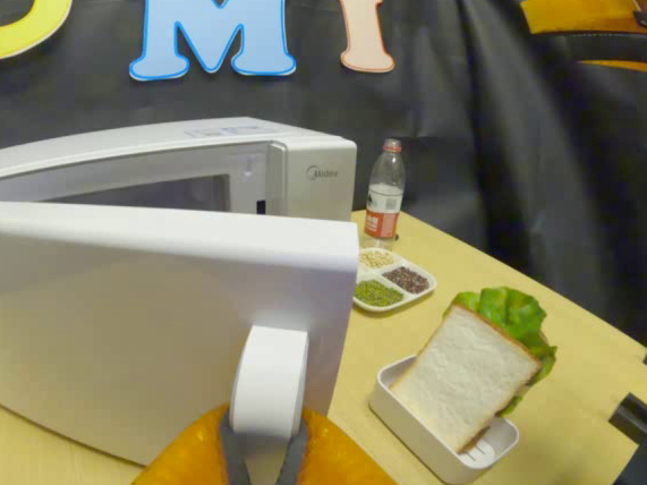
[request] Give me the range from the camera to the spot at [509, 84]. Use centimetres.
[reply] 83.1 centimetres
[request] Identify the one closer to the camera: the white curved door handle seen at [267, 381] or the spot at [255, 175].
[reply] the white curved door handle seen at [267, 381]
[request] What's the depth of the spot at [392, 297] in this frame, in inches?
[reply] 21.3 inches
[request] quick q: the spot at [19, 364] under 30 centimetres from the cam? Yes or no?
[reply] yes
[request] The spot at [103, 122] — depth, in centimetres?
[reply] 53.7 centimetres
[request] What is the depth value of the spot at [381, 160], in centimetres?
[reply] 62.1 centimetres
